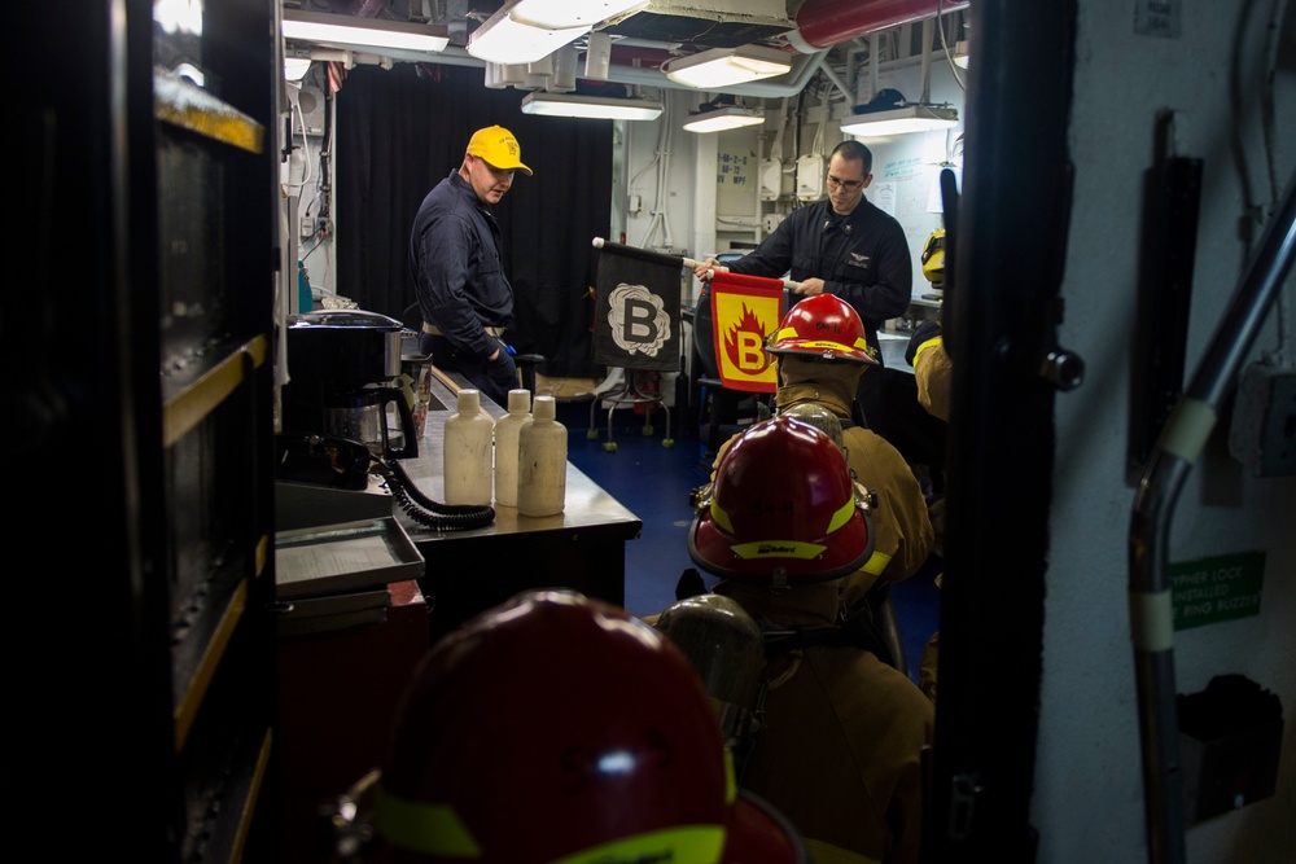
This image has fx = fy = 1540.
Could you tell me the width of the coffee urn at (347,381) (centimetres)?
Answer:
27.8 cm
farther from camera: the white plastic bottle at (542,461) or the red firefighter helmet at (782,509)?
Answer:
The white plastic bottle
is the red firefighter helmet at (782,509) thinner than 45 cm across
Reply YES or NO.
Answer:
YES
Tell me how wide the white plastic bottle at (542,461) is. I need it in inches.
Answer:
3.5 in
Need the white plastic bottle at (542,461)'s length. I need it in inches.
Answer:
8.7 in
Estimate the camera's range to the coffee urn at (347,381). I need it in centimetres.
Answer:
302.0 cm
